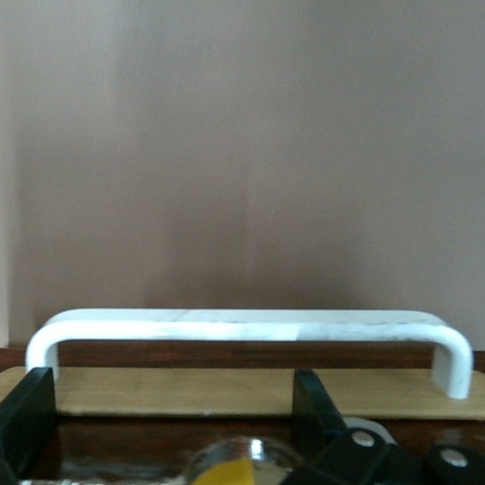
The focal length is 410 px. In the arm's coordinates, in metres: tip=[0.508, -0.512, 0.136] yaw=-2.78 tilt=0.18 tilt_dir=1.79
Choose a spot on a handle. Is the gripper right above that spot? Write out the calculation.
Handle: at (272, 325)
Spot straight below the gripper: (188, 271)
Gap right in the image: about 0.041 m
Gap up in the image: about 0.025 m, after correcting for the viewing angle (in raw pixels, the point is below the landing spot)
Image right, in the arm's axes = (cos(yaw), sin(yaw)) = (cos(-2.78), sin(-2.78)) = (-0.935, -0.354)
Image up, in the arm's axes = (-sin(yaw), cos(yaw)) = (0.354, -0.935)
Move = gap right * image right + gap up * image up = 0.041 * (-0.935, -0.354) + 0.025 * (0.354, -0.935) = (-0.029, -0.038) m
New position = tip + move = (0.508, -0.512) + (-0.029, -0.038) = (0.479, -0.550) m
Distance to move = sqrt((-0.029)^2 + (-0.038)^2) = 0.048 m
Lined up (within 0.02 m)? 0.048 >= 0.02, so no
